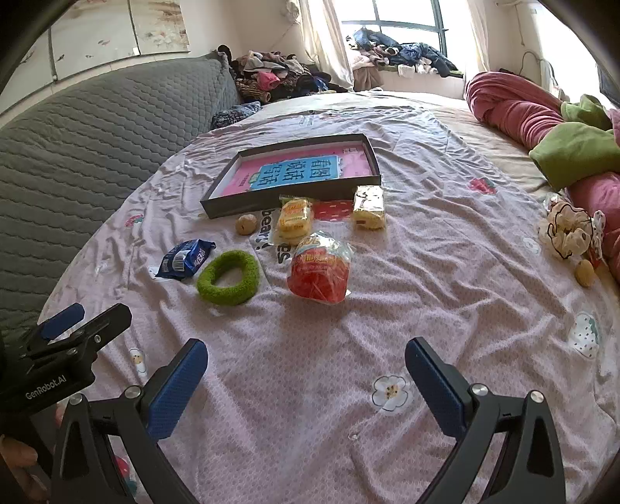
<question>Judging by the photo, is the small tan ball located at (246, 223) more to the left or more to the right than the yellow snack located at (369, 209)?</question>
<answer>Left.</answer>
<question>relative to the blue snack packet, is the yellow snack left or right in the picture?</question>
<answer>Right.</answer>
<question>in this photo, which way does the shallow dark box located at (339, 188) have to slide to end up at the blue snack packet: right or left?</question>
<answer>Left.</answer>
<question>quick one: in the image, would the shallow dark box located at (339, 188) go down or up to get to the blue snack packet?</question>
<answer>Down.</answer>
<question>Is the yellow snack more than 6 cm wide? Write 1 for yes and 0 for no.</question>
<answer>0</answer>
